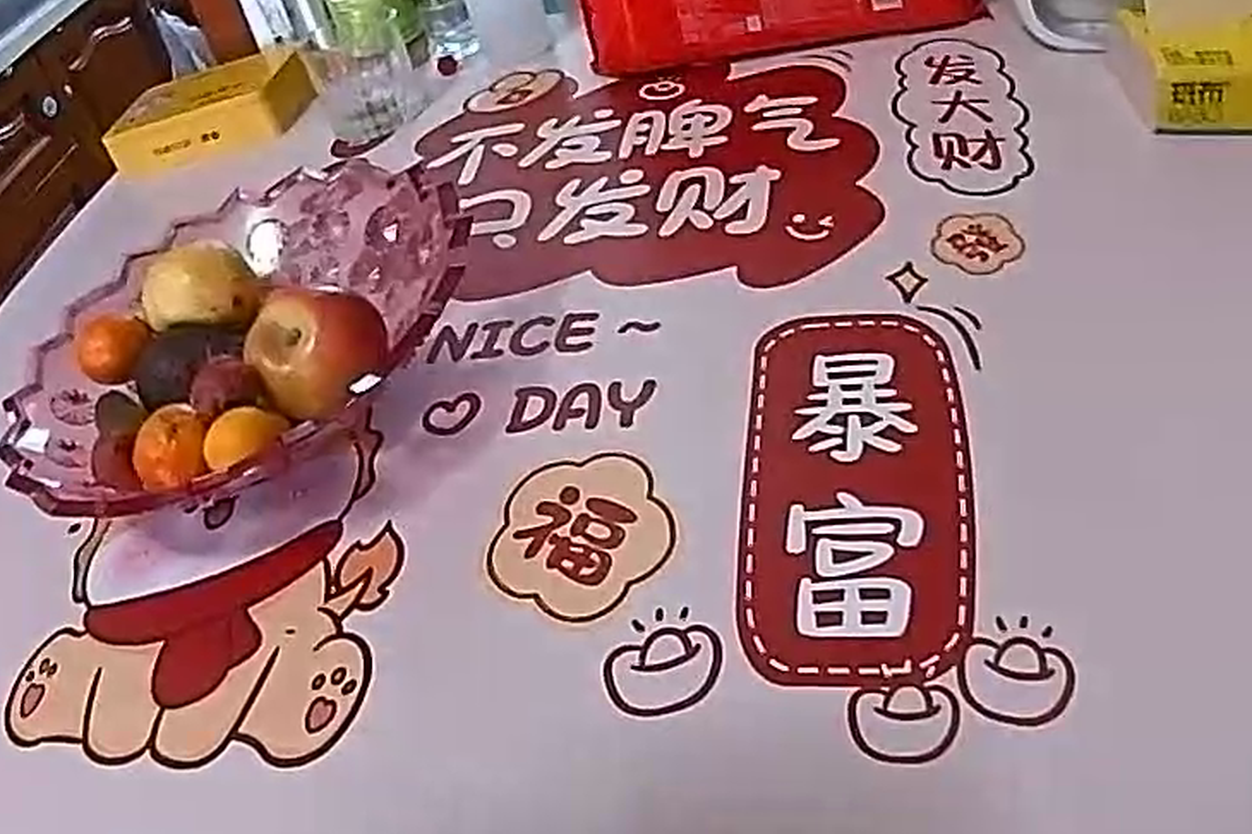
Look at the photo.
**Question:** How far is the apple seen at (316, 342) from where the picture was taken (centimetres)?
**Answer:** 46.9 centimetres

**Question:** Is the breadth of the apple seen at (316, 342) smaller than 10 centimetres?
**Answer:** yes

